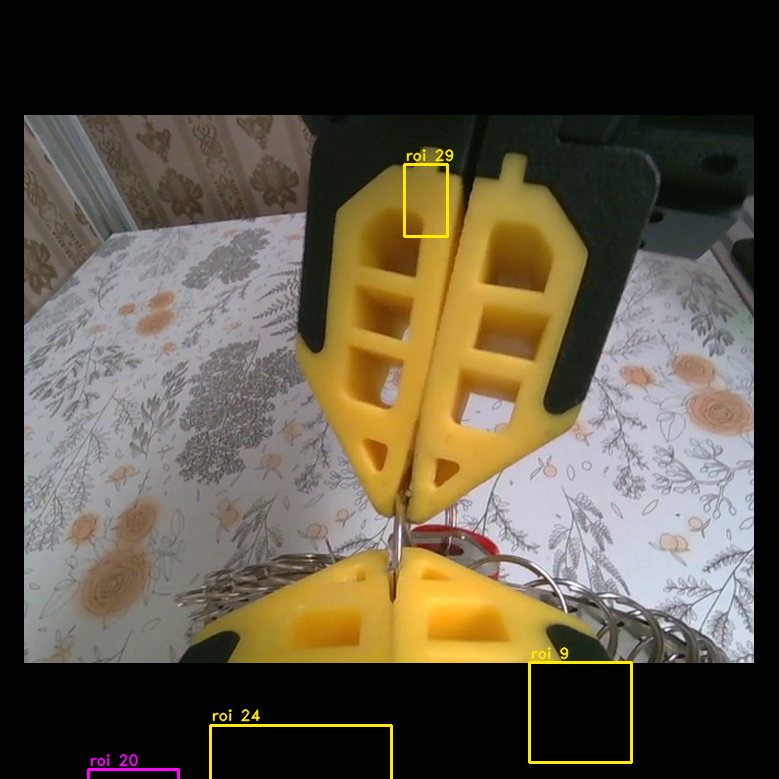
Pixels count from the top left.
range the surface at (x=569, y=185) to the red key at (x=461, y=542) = 23.3 cm
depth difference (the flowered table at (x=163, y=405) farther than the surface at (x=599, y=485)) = 11.3 cm
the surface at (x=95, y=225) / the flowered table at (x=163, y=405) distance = 44.6 cm
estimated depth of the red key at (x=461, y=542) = 27.6 cm
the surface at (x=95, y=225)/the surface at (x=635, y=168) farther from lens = The surface at (x=95, y=225)
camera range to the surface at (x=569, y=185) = 7.5 cm
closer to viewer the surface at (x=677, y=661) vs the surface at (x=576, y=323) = The surface at (x=576, y=323)
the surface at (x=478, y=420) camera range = 34.3 cm
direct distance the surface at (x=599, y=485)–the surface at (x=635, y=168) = 25.9 cm
